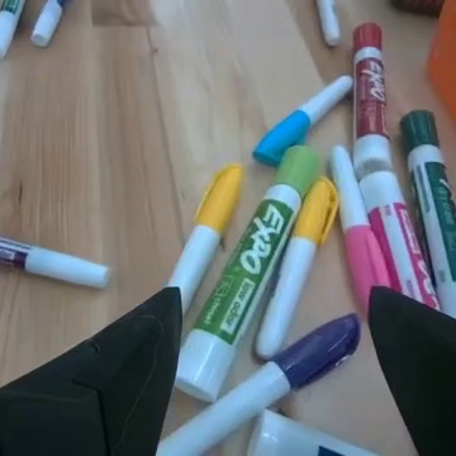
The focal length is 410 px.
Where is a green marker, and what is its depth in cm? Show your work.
Pixel: (229, 308)
Endpoints: (228, 261), (268, 280)
Size in the image = √((268 - 228)² + (280 - 261)²) = 44 px
Real size ≈ 1.7 cm
Distance = focal length · real size / size in the image = 410 · 1.7 / 44 = 15.8 cm
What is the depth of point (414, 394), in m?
0.08
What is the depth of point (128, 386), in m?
0.07
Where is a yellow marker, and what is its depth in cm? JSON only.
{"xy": [218, 203], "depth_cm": 17.6}
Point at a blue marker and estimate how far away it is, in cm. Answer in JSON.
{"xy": [286, 134], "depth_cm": 20.3}
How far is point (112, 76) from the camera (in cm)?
22.4
